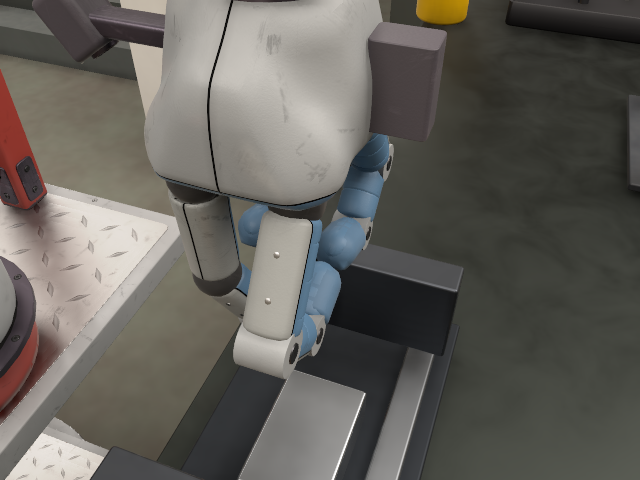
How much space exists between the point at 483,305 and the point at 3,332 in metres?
0.347

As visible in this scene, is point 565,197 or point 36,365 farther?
point 565,197

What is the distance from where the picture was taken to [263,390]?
381 millimetres

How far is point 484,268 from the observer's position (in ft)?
1.612

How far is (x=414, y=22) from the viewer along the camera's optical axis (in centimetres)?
229.4

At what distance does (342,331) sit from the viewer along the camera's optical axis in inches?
16.37

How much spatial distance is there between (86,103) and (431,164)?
83.30 inches

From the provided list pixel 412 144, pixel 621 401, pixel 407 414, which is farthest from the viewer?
pixel 412 144

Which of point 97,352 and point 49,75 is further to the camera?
point 49,75

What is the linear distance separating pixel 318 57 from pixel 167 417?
4.321 ft

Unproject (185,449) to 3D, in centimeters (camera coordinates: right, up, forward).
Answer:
(-8.3, -13.0, 37.3)

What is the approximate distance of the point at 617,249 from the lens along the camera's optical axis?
508 millimetres

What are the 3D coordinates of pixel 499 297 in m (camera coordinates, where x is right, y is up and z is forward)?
(0.140, -0.045, 0.468)

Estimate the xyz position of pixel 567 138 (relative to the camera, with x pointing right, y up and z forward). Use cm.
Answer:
(26.1, 10.7, 63.5)

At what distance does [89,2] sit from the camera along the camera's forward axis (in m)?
0.209

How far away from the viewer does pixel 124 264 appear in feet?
1.745

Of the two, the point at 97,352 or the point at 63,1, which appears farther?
the point at 97,352

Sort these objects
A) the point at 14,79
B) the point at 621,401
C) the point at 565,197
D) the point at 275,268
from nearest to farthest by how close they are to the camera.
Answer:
the point at 275,268 < the point at 621,401 < the point at 565,197 < the point at 14,79

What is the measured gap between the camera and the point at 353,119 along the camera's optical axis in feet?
0.585

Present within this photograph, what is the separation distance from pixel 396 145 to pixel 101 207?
11.93 inches

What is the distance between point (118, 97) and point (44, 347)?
2.147 meters

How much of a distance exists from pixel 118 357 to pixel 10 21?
1901 mm

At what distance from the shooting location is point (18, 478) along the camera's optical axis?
3.142 ft
